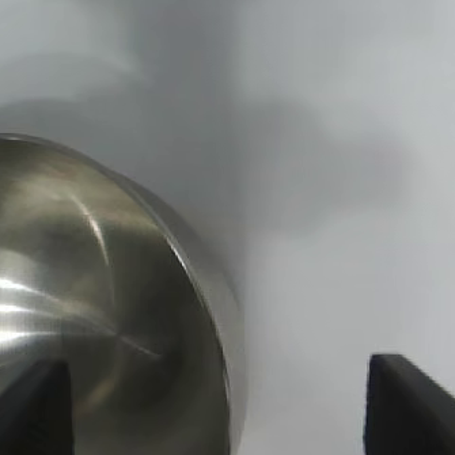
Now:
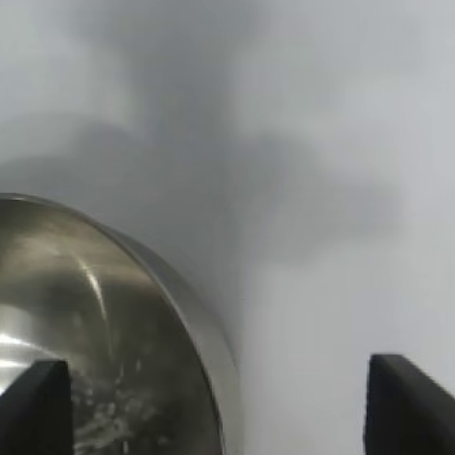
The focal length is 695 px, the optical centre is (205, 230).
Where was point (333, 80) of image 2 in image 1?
[345, 19]
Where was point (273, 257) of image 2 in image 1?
[279, 204]
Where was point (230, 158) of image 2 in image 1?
[236, 101]
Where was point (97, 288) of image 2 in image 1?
[99, 234]
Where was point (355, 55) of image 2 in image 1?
out of view
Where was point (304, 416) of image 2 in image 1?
[308, 363]
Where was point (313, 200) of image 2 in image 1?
[321, 145]
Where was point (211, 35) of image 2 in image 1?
out of view
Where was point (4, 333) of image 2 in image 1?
[6, 278]
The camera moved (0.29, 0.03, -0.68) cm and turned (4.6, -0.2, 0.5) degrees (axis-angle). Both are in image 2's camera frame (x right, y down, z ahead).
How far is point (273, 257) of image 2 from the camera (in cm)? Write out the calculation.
Match in image 1: (279, 204)
Lens distortion: small
With the camera's turn undone = (279, 204) rotated by (-4.6, 0.2, -0.5) degrees = (281, 259)
Shift in x = 281 − 273 = 8 px, too small to triangulate
Depth by eye ≈ 31.7 cm
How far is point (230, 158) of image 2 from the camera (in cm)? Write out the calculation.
Match in image 1: (236, 101)
Lens distortion: small
With the camera's turn undone = (236, 101) rotated by (-4.6, 0.2, -0.5) degrees = (237, 158)
Shift in x = 237 − 230 = 7 px, too small to triangulate
Depth by eye ≈ 32.7 cm
